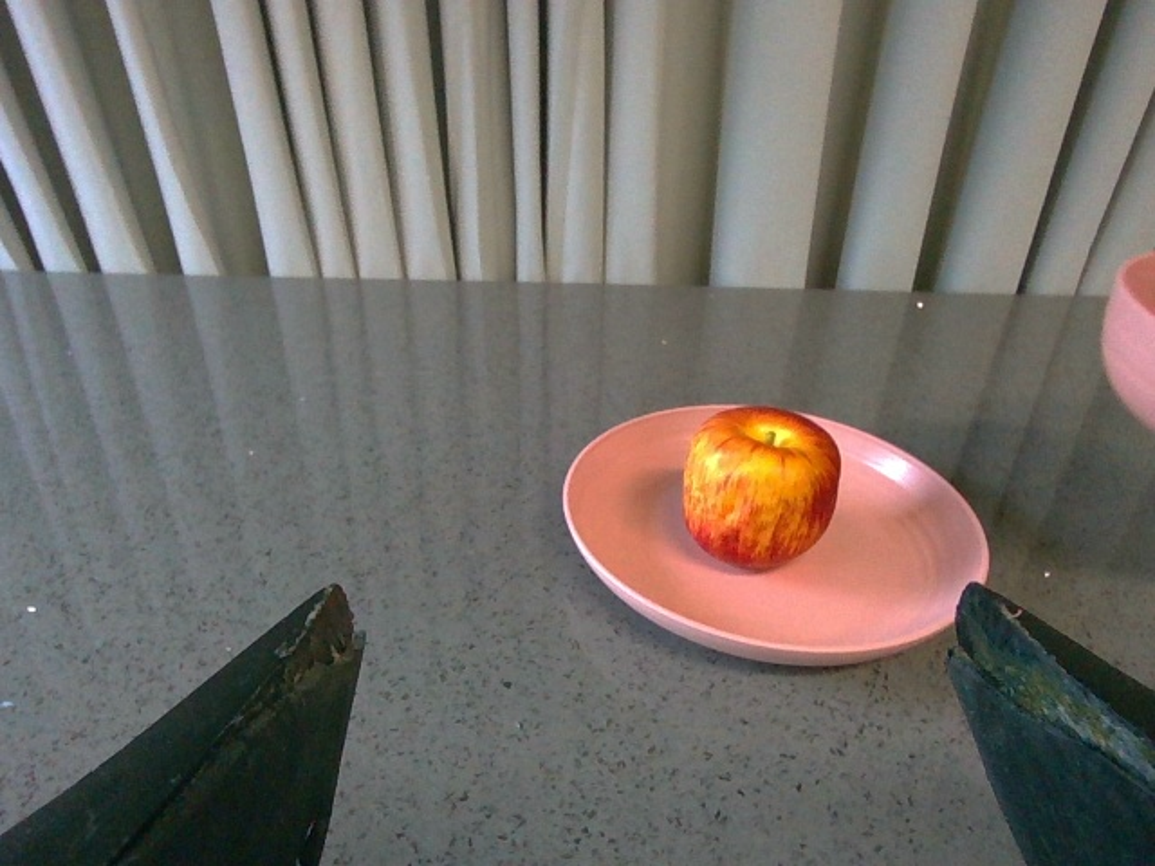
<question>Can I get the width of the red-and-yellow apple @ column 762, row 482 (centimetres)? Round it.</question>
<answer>Approx. 7 centimetres</answer>
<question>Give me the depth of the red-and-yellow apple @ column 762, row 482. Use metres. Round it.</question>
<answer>Approx. 0.30 metres</answer>
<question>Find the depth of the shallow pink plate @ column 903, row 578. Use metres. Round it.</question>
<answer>Approx. 0.33 metres</answer>
